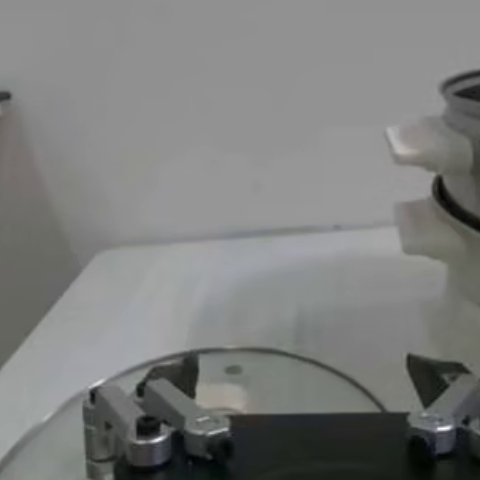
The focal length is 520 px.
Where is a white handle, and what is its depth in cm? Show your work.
Pixel: (428, 144)
Edges: (388, 144), (471, 144)
Apparent size = 471 - 388 = 83 px
Real size ≈ 5.1 cm
Depth = focal length · real size / apparent size = 520 · 5.1 / 83 = 32.0 cm
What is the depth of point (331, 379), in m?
0.411
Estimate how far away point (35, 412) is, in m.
0.421
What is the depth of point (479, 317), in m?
0.334
